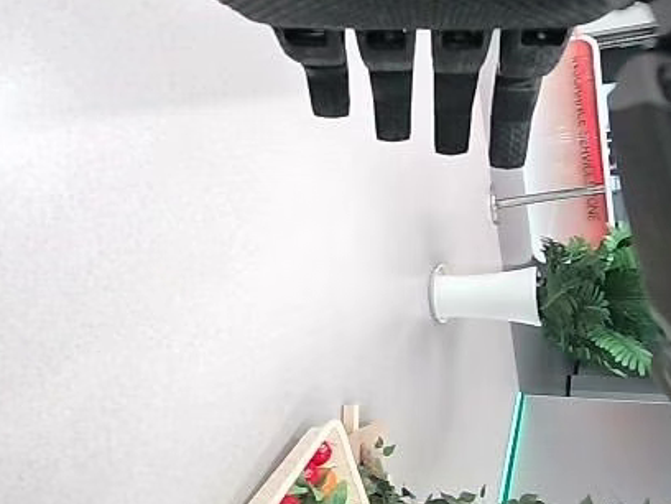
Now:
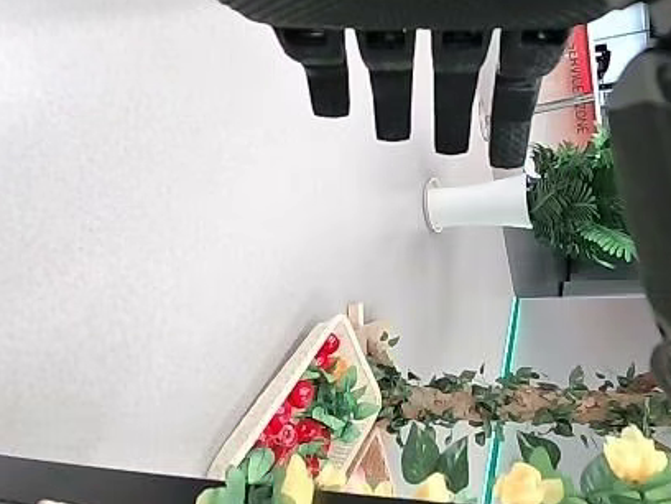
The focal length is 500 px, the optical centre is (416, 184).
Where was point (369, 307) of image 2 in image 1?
[365, 408]
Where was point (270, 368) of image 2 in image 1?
[256, 477]
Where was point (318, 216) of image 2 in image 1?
[321, 308]
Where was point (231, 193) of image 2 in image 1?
[236, 286]
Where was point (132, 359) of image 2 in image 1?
[113, 468]
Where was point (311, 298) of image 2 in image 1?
[306, 398]
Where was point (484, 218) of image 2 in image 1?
[491, 311]
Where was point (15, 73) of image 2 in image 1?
[42, 169]
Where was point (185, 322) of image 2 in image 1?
[173, 425]
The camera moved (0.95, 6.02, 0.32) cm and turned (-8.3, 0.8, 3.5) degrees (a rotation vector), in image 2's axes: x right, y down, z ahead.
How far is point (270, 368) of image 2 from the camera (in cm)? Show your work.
Match in image 1: (256, 477)
Lens distortion: small
With the camera's turn undone = (256, 477) rotated by (8.3, -0.8, -3.5) degrees = (275, 396)
Disparity in y = 396 − 368 = 28 px
Pixels from centre = 396 − 184 = 212 px
Depth = (focal length × move down − pixels from centre × move ahead) / disparity = (500 × 6.02 − 212 × 0.32) / 28 = (3010 − 67.84) / 28 = 2942.16 / 28 = 105.1 cm
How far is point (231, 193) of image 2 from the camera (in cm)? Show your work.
Match in image 1: (236, 286)
Lens distortion: small
With the camera's turn undone = (236, 286) rotated by (8.3, -0.8, -3.5) degrees = (236, 223)
Disparity in y = 223 − 193 = 30 px
Pixels from centre = 223 − 184 = 39 px
Depth = (focal length × move down − pixels from centre × move ahead) / disparity = (500 × 6.02 − 39 × 0.32) / 30 = (3010 − 12.48) / 30 = 2997.52 / 30 = 99.9 cm
